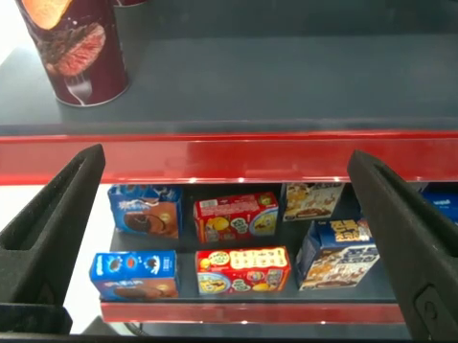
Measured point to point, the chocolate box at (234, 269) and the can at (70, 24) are 15 in apart.
